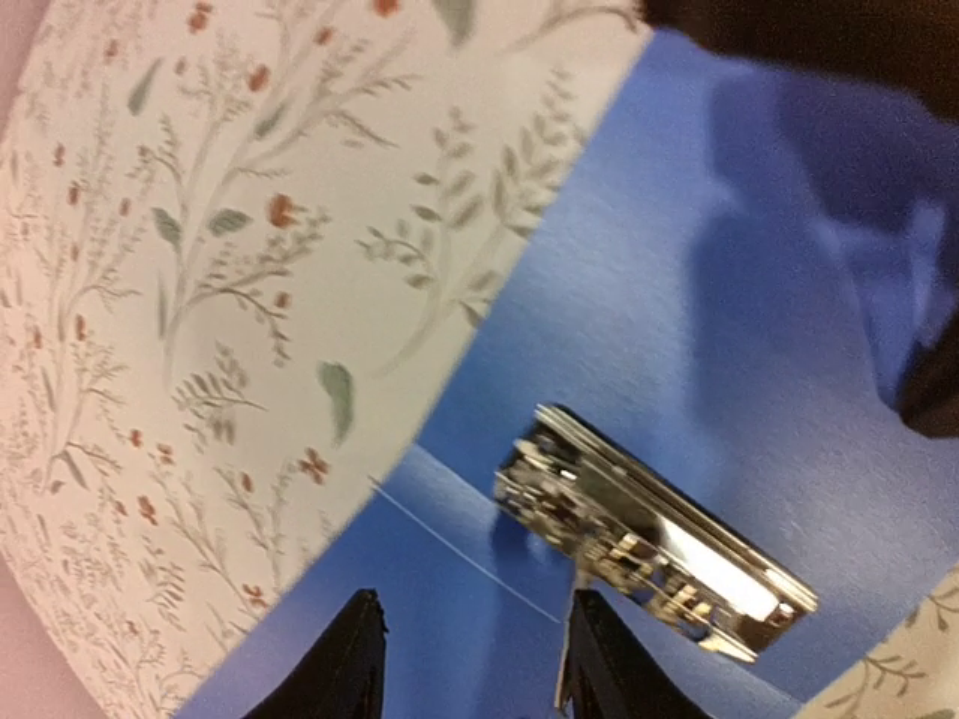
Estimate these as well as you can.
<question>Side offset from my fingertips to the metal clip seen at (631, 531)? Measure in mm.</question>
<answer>The left/right displacement of the metal clip seen at (631, 531) relative to the tool tip is 41 mm to the right.</answer>
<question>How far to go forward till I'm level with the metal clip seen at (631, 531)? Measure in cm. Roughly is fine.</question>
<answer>Moving straight along its axis, the tool tip reaches the level of the metal clip seen at (631, 531) after 3 cm.</answer>
